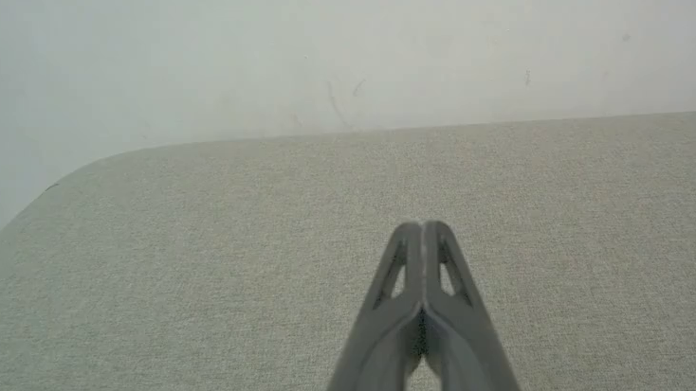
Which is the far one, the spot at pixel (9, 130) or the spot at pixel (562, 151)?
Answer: the spot at pixel (9, 130)
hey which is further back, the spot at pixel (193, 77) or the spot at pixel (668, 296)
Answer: the spot at pixel (193, 77)
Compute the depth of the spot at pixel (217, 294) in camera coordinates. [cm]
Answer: 32.4 cm
